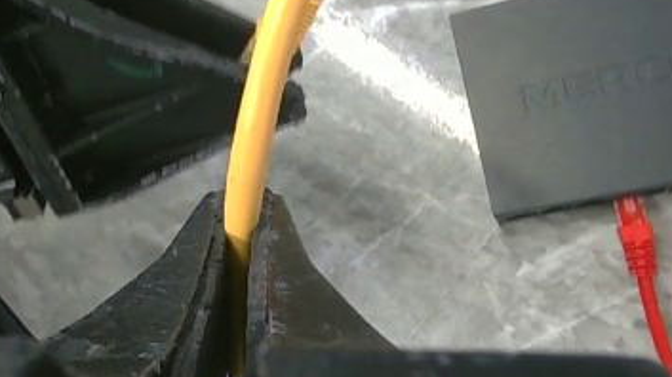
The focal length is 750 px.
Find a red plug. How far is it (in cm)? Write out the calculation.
Location: (634, 229)
Opposite edges: (626, 196), (648, 279)
Size in pixels = √((648 − 626)² + (279 − 196)²) = 86 px
Physical size ≈ 3.5 cm
Depth = focal length × physical size ÷ size in pixels = 750 × 3.5 ÷ 86 = 30.5 cm
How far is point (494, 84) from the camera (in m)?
0.344
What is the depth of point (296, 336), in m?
0.080
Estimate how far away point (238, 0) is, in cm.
43.5
